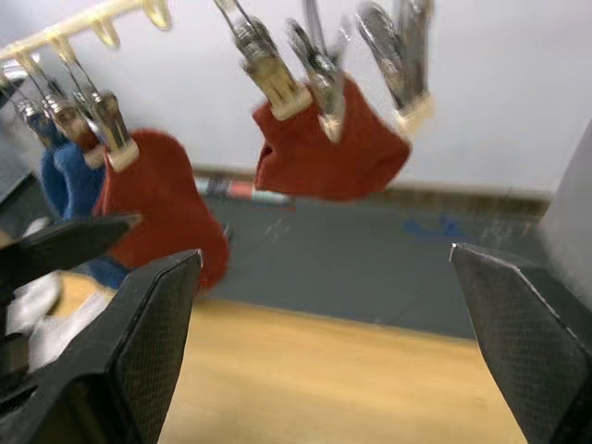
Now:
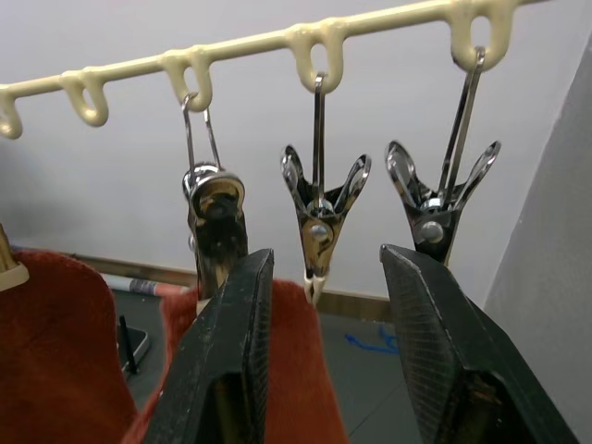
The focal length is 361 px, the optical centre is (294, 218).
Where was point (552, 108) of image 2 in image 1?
out of view
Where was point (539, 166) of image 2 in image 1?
out of view
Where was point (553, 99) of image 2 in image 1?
out of view
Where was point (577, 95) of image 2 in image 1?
out of view
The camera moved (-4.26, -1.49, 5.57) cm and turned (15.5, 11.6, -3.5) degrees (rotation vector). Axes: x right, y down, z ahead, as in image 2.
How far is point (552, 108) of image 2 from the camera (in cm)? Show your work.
Match in image 1: out of view, so can't triangulate
Depth by eye ~ 73.0 cm
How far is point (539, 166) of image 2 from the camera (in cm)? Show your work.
Match in image 1: out of view, so can't triangulate
Depth by eye ~ 77.6 cm
